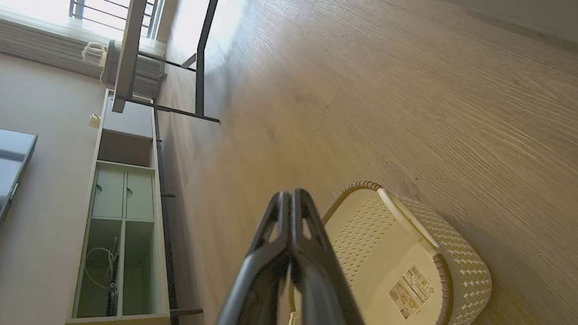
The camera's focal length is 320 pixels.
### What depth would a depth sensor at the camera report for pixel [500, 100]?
Approximately 45.6 centimetres.

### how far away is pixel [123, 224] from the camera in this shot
Approximately 155.0 centimetres.

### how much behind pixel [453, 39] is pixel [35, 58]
Approximately 246.7 centimetres.

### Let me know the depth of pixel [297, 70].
Approximately 97.5 centimetres.

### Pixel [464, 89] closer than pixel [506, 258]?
No.

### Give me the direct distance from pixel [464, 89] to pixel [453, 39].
Approximately 9.6 centimetres.

